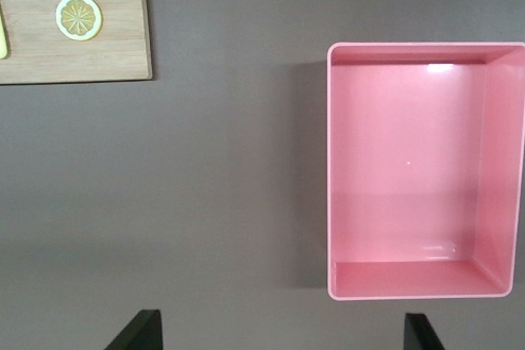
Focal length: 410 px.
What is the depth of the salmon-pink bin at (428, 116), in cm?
54.3
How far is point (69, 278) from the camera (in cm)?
62.8
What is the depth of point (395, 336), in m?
0.653
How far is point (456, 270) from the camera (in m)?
0.597
